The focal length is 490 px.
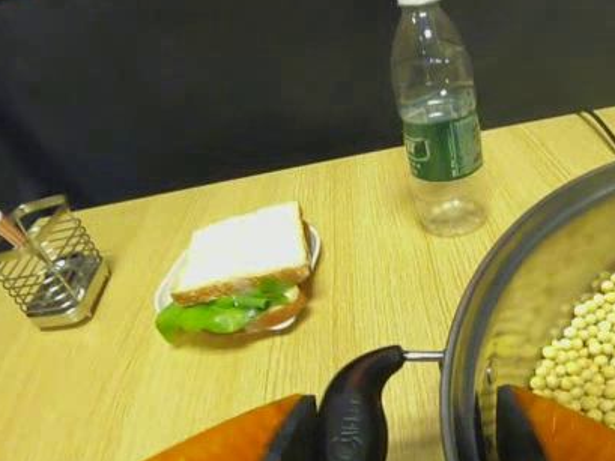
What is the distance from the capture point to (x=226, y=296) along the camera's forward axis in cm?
34.9

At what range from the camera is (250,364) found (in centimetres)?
33.3

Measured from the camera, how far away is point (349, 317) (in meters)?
0.343

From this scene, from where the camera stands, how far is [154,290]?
436 mm

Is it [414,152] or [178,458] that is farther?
[414,152]

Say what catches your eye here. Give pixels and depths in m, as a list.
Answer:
- bottle (432, 105): 0.307 m

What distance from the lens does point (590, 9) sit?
1.499 feet

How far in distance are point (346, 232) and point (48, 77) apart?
21.25 inches

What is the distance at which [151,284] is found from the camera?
0.445 metres

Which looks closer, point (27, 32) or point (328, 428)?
point (328, 428)

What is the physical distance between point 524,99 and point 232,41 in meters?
0.392

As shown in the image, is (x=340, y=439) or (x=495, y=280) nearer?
(x=340, y=439)

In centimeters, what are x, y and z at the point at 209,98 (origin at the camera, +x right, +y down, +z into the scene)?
(-13.8, -19.8, 61.8)

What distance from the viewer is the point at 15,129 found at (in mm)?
696

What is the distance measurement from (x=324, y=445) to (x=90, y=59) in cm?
65.3

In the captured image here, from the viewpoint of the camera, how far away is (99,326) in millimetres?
409

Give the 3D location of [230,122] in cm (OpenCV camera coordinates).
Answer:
(-11.0, -16.5, 63.9)

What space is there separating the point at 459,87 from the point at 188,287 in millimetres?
256
